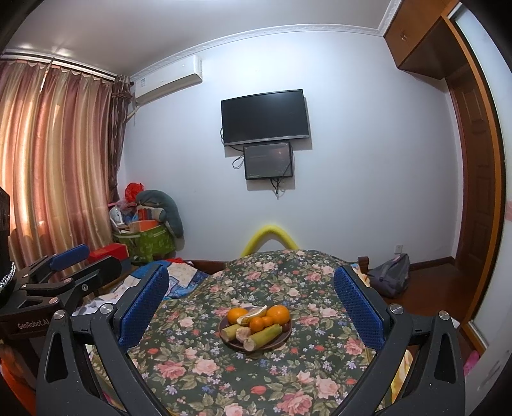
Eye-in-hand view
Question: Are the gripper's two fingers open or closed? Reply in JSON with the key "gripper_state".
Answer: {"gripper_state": "open"}

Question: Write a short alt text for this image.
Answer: A robot gripper reaches toward a round dish of fruit on a floral-covered surface in a room.

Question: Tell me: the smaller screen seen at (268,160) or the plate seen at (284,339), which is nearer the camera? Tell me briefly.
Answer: Going with the plate.

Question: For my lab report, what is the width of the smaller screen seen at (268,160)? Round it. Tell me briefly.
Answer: It measures about 39 cm.

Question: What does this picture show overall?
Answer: It shows a room with pale walls, long striped curtains, wall-mounted screens and an air conditioner, seen from behind a two-fingered gripper facing a flowery cloth with a dish of produce on it.

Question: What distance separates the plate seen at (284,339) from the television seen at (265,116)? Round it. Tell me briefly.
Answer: My estimate is 157 cm.

